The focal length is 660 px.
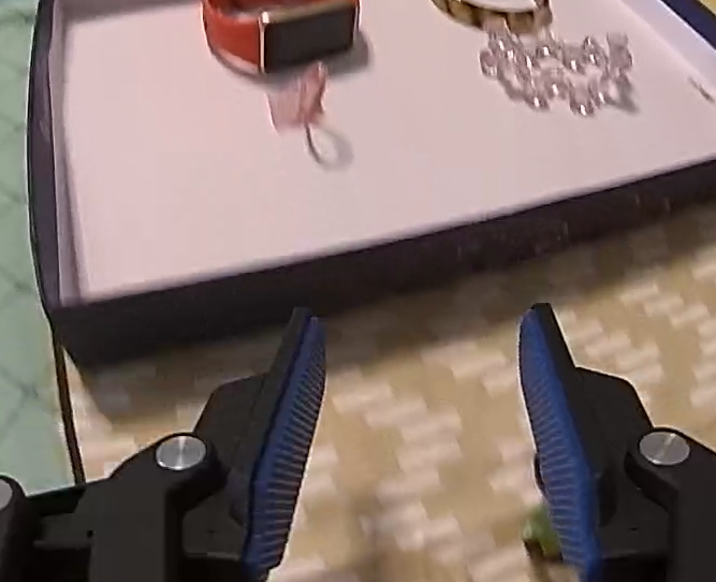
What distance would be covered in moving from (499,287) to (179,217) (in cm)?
10.3

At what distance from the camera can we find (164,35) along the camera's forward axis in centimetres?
25.9

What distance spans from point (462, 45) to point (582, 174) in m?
0.086

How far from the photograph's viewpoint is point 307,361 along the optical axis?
11.4 centimetres

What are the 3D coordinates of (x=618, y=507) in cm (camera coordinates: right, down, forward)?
(3.1, 2.8, 7.5)

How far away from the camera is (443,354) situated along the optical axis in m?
0.188

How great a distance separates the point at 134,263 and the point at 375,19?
0.163 metres

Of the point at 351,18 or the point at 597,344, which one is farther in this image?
the point at 351,18

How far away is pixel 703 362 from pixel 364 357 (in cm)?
10.8

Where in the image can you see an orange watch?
(279, 13)

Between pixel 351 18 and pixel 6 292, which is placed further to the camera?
pixel 351 18

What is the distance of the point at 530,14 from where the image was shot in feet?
0.931

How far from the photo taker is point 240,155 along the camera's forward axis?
224 millimetres

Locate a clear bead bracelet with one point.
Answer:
(558,71)

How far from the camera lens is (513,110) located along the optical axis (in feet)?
0.831

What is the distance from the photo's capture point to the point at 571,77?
27.1 cm

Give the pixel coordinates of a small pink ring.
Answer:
(305,120)

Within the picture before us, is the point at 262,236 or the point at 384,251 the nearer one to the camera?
the point at 384,251

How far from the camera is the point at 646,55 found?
292 millimetres

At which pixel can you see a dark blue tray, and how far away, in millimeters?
[413, 266], 184 millimeters

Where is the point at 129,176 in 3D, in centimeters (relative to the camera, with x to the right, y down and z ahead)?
(-7.8, -3.6, 21.3)
